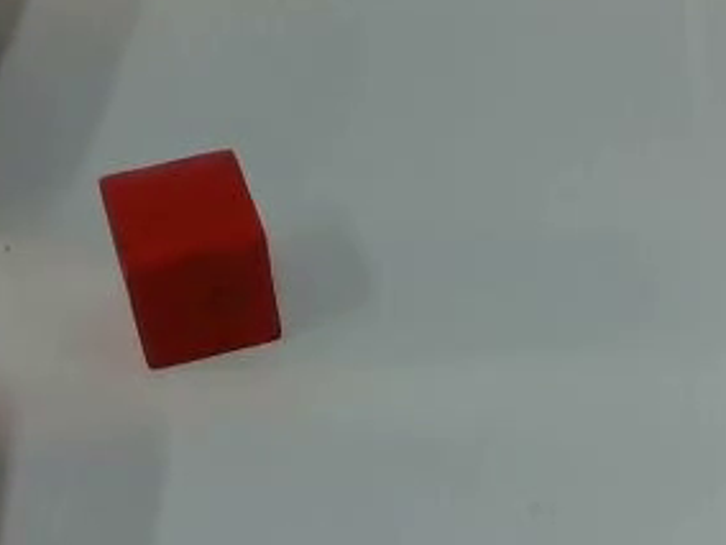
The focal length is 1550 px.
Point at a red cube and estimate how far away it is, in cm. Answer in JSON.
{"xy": [185, 221], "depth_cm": 52.0}
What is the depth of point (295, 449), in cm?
51.9
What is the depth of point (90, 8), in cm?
69.1
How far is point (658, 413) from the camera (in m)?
0.52
